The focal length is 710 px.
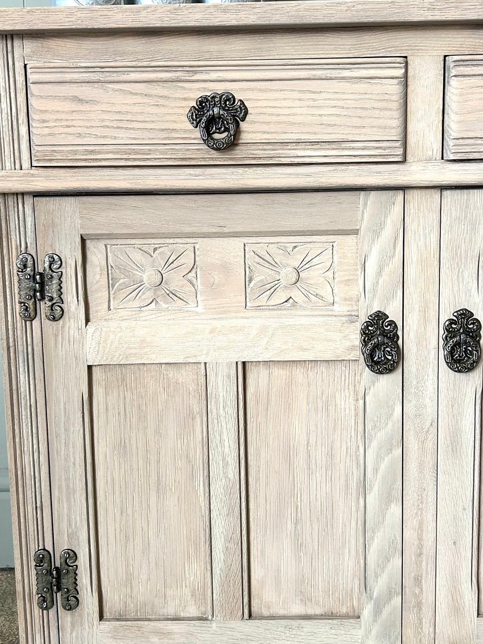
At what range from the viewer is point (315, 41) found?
912mm

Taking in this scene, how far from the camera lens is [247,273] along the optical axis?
98 cm

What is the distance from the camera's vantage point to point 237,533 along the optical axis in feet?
3.41

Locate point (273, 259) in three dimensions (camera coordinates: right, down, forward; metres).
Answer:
(0.04, -0.09, 0.97)

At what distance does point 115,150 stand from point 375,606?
0.75 metres

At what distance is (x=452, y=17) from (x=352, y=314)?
1.34ft

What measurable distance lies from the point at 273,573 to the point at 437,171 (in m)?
0.62

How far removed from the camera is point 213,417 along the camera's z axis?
101 centimetres

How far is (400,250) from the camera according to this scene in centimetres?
97

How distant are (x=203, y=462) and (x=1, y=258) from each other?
0.40m

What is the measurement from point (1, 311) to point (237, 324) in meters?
0.33

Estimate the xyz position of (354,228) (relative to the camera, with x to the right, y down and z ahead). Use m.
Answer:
(0.16, -0.13, 0.97)

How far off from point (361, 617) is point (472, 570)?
0.17 m

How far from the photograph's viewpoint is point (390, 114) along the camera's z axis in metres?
0.93

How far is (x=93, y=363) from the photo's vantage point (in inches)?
39.3

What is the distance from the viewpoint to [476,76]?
91cm

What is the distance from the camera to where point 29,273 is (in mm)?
978

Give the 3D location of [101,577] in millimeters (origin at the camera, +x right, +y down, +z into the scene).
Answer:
(-204, 372, 1056)
